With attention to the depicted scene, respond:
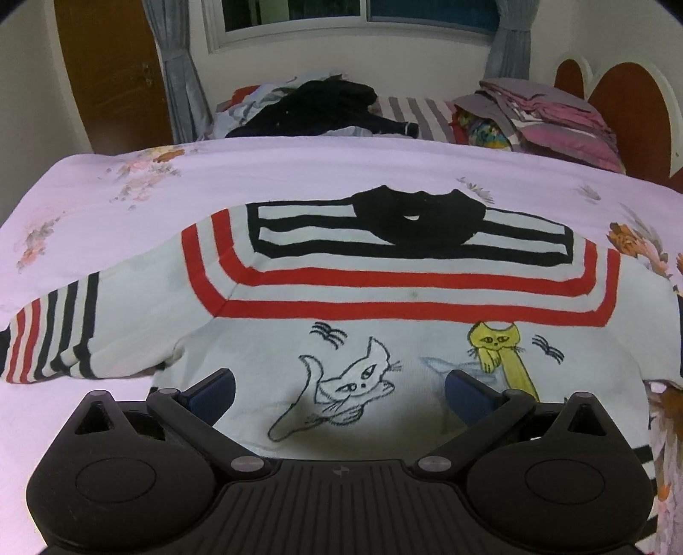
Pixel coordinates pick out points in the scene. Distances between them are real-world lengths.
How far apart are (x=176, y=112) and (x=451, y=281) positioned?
6.328ft

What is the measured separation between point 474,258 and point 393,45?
1.691 meters

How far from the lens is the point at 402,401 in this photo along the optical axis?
8.58 inches

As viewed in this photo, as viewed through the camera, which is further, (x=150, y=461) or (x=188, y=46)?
(x=188, y=46)

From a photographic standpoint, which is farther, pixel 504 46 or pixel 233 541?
pixel 504 46

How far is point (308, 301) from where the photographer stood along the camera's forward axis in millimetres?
279

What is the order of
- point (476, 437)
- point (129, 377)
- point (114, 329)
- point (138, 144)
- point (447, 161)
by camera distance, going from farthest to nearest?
point (138, 144) > point (447, 161) > point (114, 329) > point (129, 377) > point (476, 437)

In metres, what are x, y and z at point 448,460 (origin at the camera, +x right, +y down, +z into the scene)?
(0.024, 0.037, 0.062)

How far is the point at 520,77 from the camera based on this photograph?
4.245 feet

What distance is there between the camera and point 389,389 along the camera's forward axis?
0.225m

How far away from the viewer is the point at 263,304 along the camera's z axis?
27.6cm

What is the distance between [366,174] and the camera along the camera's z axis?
0.407 metres

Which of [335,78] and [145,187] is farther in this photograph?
[335,78]

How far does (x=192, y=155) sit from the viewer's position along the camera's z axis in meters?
0.485

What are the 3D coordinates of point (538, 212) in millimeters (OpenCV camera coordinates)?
(262, -112, 360)

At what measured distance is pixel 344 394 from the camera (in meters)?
0.226

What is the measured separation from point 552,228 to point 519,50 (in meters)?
1.688

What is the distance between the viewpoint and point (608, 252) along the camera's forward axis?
12.08 inches

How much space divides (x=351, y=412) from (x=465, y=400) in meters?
0.116

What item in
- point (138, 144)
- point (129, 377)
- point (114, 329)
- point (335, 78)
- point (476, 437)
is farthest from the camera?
point (138, 144)

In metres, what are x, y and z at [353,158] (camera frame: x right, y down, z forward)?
(0.015, -0.200, 0.434)

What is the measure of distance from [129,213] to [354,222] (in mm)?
340

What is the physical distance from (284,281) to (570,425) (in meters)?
0.259
